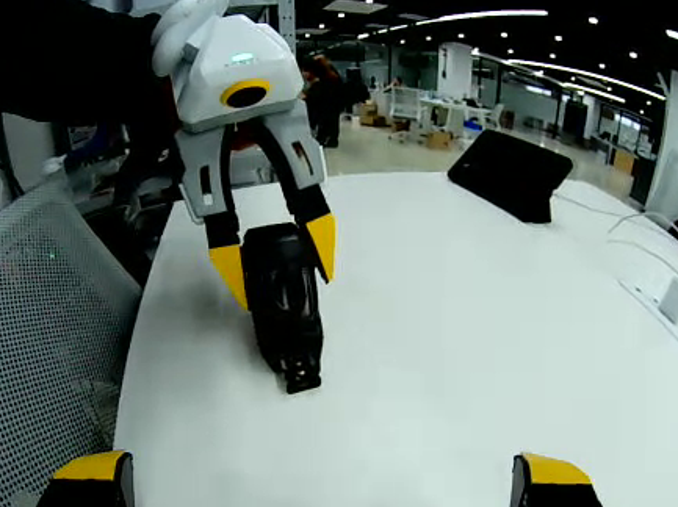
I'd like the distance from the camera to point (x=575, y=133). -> 458.6 centimetres
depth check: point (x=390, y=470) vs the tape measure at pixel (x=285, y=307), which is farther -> the tape measure at pixel (x=285, y=307)
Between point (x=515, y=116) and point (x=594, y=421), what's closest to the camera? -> point (x=594, y=421)
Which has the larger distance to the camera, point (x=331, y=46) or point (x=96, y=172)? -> point (x=331, y=46)
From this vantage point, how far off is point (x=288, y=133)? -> 21.2 centimetres
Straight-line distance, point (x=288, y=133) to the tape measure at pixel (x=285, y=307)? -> 11.5 centimetres
